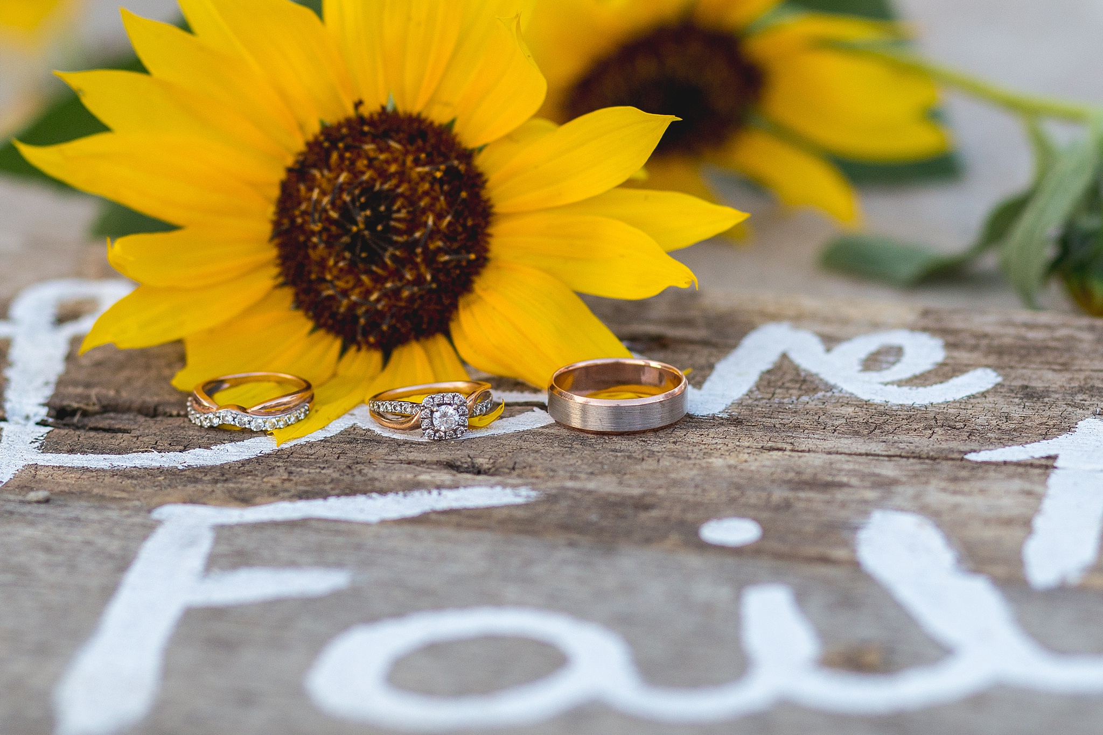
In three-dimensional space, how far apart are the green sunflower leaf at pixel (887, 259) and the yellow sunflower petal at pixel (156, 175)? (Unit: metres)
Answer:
Roughly 0.168 m.
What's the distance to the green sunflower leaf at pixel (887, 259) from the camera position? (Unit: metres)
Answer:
Roughly 0.348 m.
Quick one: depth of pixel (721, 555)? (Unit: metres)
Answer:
Roughly 0.222 m.
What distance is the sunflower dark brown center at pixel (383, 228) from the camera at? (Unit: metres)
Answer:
Roughly 0.262 m.
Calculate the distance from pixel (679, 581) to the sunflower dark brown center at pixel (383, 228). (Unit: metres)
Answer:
Roughly 0.084 m.
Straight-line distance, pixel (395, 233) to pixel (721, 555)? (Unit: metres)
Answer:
Roughly 0.082 m.
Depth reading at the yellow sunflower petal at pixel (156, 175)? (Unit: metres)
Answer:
Roughly 0.259 m.
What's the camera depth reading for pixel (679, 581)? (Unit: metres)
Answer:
Roughly 0.217 m.
